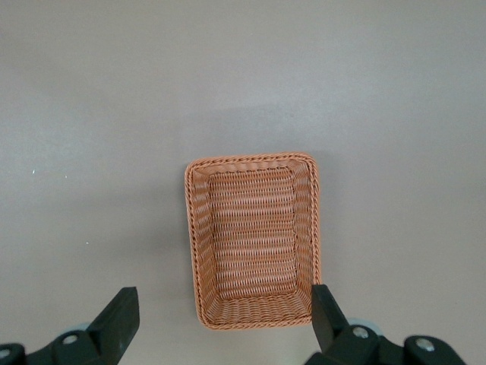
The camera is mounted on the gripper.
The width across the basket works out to 0.240 meters.
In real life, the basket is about 0.336 meters long.
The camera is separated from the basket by 0.598 meters.
